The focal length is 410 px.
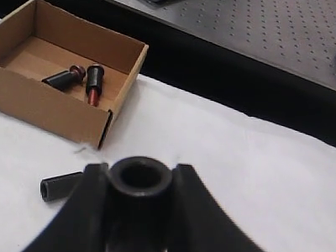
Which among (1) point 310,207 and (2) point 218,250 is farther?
(1) point 310,207

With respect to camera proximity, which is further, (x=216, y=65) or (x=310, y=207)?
(x=216, y=65)

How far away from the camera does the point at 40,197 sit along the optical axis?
13.22 inches

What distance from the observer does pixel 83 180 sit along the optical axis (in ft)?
0.334

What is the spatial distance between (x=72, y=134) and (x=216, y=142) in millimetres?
170

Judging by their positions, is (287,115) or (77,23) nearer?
(77,23)

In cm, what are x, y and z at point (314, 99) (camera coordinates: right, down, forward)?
(19.5, -3.6, 56.5)

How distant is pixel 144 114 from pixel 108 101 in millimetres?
45

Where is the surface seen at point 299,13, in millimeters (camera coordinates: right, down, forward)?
(242, -208, 762)

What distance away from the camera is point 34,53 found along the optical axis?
1.561 feet

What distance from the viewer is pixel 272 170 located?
1.549ft

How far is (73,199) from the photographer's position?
0.093 m

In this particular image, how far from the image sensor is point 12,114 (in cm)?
38.6

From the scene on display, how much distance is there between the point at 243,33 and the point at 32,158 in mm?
369

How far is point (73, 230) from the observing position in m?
0.081

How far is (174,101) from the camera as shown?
19.98 inches
